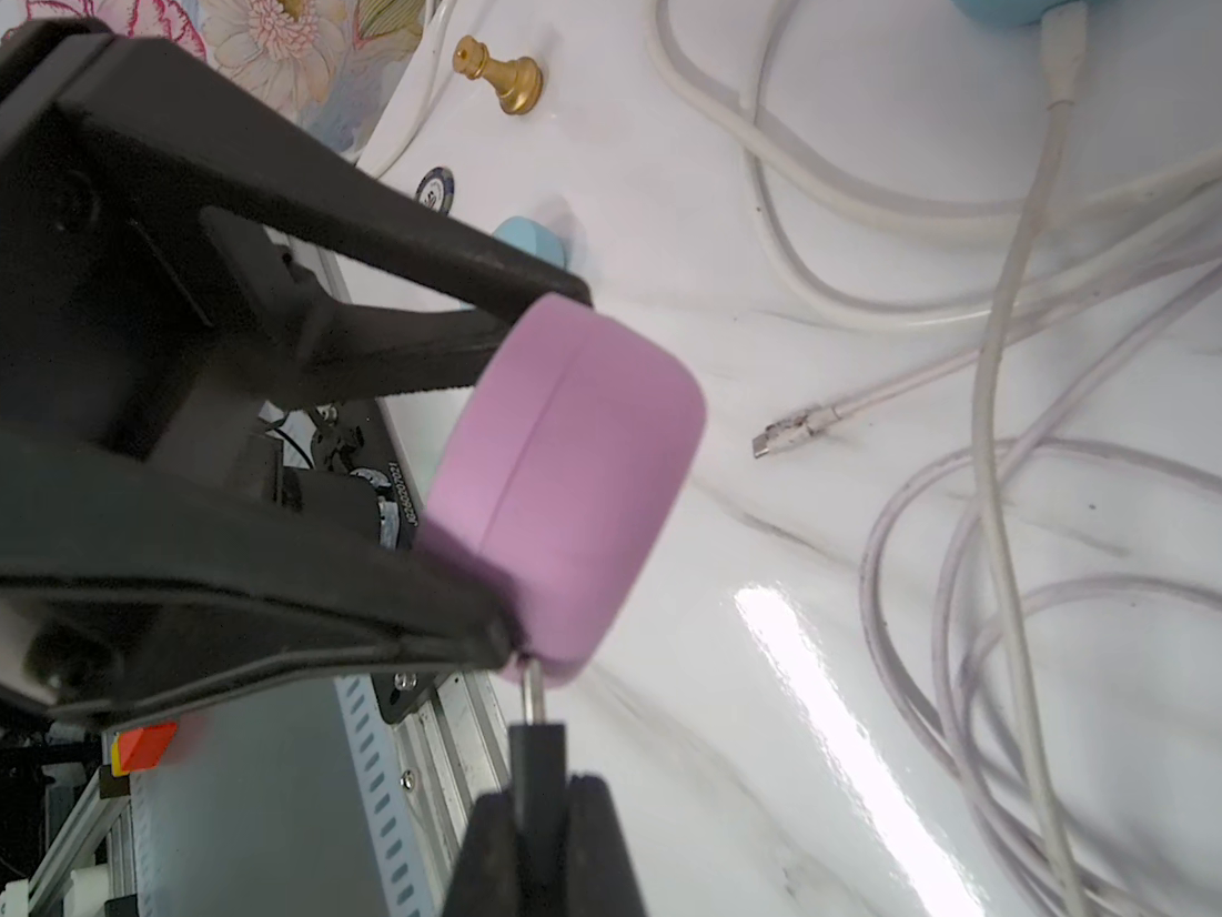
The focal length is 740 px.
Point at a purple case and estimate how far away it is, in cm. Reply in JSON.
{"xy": [563, 475], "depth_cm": 8.5}
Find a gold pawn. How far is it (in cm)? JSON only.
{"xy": [502, 77], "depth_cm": 39.7}
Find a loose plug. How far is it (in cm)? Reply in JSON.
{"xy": [795, 443], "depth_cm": 26.0}
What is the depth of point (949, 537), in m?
0.22
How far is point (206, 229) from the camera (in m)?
0.12
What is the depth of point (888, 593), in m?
0.23
